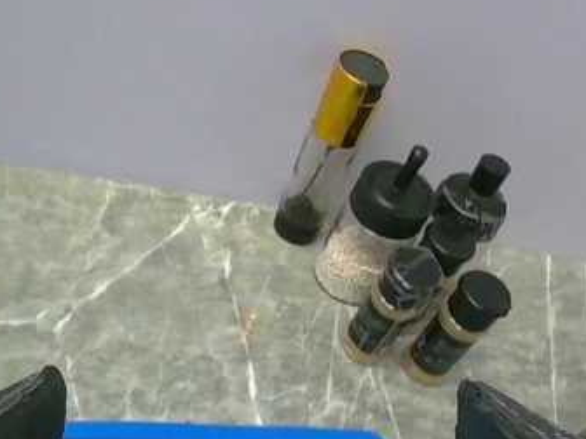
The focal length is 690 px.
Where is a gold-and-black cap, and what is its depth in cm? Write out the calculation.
Pixel: (360, 75)
Edges: (332, 145), (368, 53)
Apparent span = sqrt((368 - 332)^2 + (145 - 53)^2) = 99 px
Actual span ≈ 7.0 cm
Depth = focal length * actual span / apparent span = 690 * 7.0 / 99 = 48.8 cm
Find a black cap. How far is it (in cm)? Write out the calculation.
Pixel: (389, 197)
Edges: (349, 198), (432, 190)
Apparent span = sqrt((432 - 349)^2 + (198 - 190)^2) = 83 px
Actual span ≈ 6.5 cm
Depth = focal length * actual span / apparent span = 690 * 6.5 / 83 = 54.0 cm
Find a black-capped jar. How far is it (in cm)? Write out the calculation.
Pixel: (480, 298)
Edges: (438, 312), (472, 344)
Apparent span = sqrt((472 - 438)^2 + (344 - 312)^2) = 47 px
Actual span ≈ 3.4 cm
Depth = focal length * actual span / apparent span = 690 * 3.4 / 47 = 49.9 cm
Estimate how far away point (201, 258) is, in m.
0.56
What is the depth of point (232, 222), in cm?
59.7
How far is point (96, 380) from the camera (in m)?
0.47
